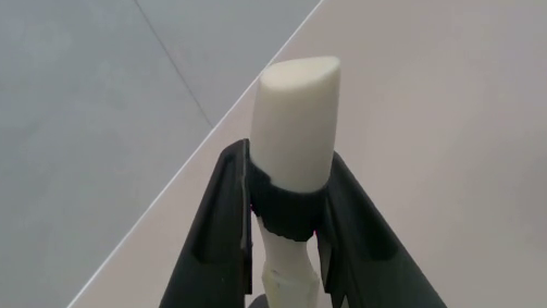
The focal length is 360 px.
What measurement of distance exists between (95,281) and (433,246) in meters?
0.546

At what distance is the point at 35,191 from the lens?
0.482 m

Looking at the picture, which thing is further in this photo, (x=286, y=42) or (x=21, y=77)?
(x=286, y=42)

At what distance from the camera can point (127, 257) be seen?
1.983ft

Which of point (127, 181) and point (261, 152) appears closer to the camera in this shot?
point (261, 152)

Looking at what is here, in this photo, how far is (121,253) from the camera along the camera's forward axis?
0.614 m

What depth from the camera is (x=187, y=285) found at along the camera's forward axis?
6.7 cm

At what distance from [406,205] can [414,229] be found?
0.140 feet

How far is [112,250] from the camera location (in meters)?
0.608

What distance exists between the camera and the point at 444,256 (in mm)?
465

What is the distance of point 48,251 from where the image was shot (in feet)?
1.685

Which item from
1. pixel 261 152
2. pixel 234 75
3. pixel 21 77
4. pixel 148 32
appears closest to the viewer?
pixel 261 152

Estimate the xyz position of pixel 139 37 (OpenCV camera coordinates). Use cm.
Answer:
(-21.7, -18.8, 56.7)

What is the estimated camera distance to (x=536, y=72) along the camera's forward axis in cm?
65.6

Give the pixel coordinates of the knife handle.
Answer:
(295, 124)

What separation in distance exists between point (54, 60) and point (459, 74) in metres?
0.699

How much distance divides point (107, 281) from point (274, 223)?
0.596 metres

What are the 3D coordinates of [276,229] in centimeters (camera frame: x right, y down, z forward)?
(0.1, 2.1, 9.8)
